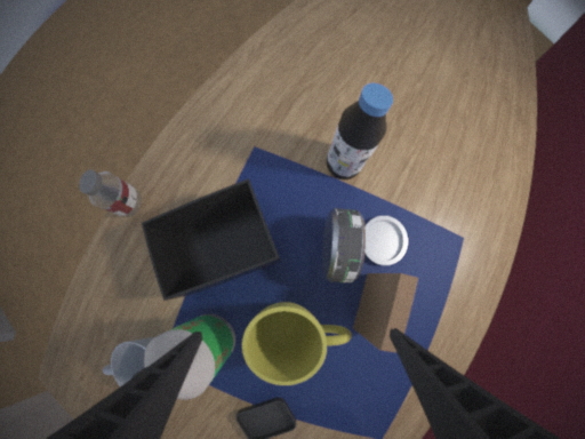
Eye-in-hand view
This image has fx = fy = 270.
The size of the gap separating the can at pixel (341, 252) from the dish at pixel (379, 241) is 1.5 centimeters.
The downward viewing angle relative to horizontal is 79 deg.
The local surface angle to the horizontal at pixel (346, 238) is 4 deg.
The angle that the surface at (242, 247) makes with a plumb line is 90 deg.
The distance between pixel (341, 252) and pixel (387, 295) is 6.6 centimeters.
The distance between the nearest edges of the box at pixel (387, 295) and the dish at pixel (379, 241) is 1.5 centimeters.
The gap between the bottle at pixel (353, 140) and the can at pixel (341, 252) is 5.4 centimeters.
